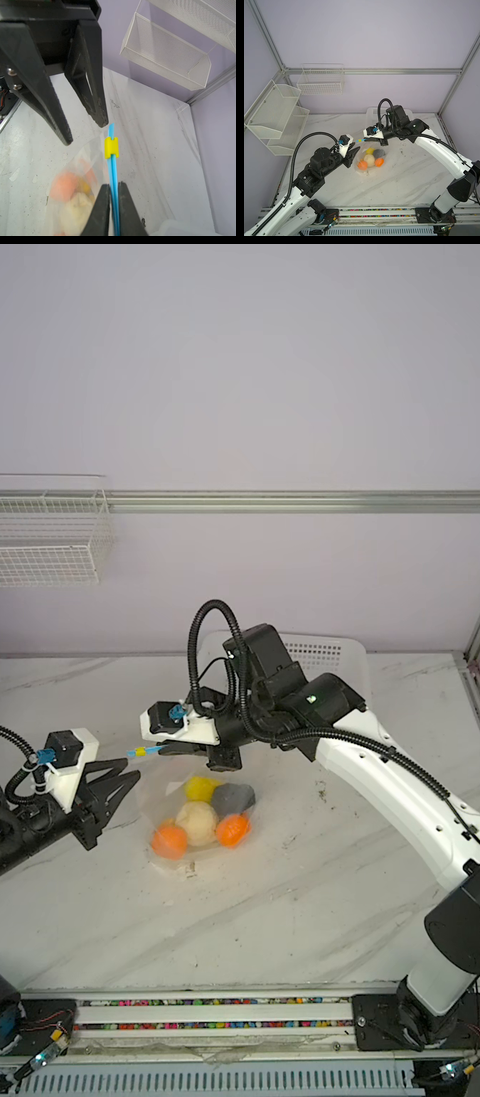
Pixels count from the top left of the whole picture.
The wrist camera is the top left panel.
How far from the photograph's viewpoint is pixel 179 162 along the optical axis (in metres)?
0.531

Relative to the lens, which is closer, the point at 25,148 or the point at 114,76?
the point at 25,148

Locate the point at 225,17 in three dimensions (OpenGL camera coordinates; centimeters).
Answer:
(25.4, 22.4, -31.8)

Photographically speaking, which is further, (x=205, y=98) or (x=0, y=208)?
(x=205, y=98)

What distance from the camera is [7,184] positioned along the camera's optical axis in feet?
0.988

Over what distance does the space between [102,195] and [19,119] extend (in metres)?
0.402

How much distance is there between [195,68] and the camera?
0.562 meters

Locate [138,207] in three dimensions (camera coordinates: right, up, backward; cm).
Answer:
(6.0, -24.4, -39.7)

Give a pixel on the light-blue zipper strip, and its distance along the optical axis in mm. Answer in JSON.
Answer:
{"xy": [113, 173], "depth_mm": 98}

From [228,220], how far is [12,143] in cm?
69.9

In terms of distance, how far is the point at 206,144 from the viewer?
617 mm

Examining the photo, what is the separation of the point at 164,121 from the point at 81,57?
549 millimetres

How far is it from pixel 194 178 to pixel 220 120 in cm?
26.4

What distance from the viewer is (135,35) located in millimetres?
493

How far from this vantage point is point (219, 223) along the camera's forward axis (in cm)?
48.3

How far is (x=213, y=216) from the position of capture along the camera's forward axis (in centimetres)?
50.3

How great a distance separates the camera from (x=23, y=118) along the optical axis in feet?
1.232
